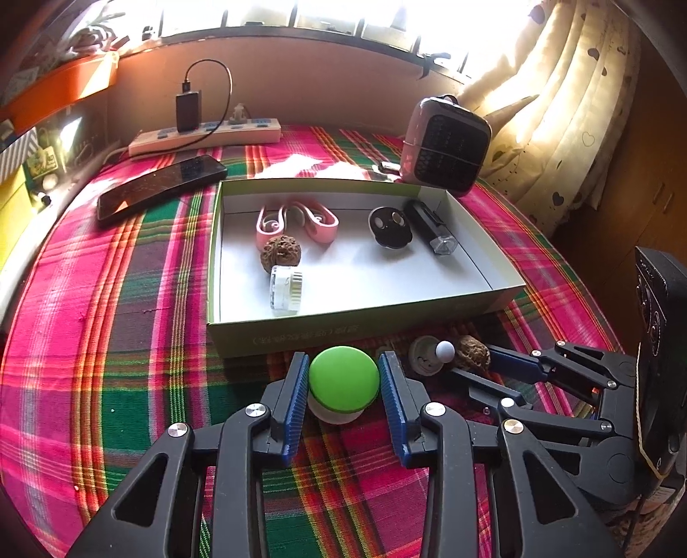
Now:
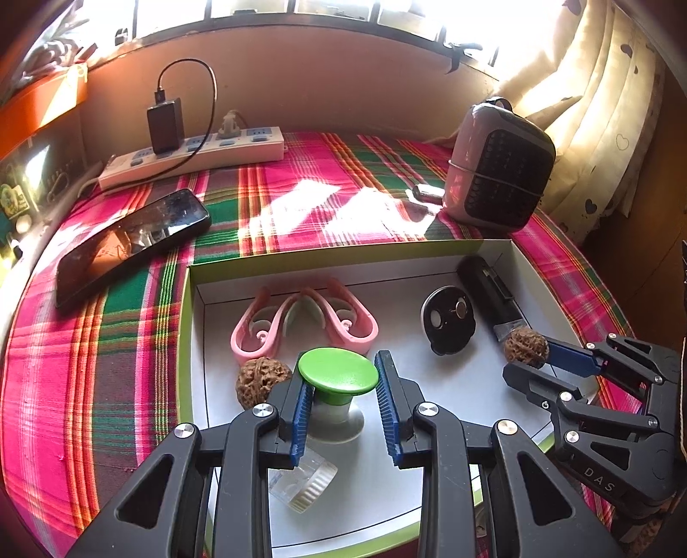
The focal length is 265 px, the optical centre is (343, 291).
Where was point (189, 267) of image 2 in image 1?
[221, 182]
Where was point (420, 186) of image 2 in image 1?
[383, 162]
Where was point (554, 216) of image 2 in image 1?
[520, 205]
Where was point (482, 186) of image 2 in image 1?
[427, 156]
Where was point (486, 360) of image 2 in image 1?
[421, 260]
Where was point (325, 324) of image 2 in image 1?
[304, 222]
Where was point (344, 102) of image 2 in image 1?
[330, 102]
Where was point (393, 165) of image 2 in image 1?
[365, 150]
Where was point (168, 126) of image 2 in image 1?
[191, 111]
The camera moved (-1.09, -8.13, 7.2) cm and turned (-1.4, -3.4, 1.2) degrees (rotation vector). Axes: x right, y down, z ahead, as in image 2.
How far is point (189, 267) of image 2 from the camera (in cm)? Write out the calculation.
Same point in image 1: (221, 182)
Lens distortion: too large to triangulate
Depth by eye ~ 12.4 cm
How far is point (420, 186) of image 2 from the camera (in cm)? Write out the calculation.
Same point in image 1: (383, 162)
Lens distortion: too large to triangulate
Depth by eye ~ 28.3 cm
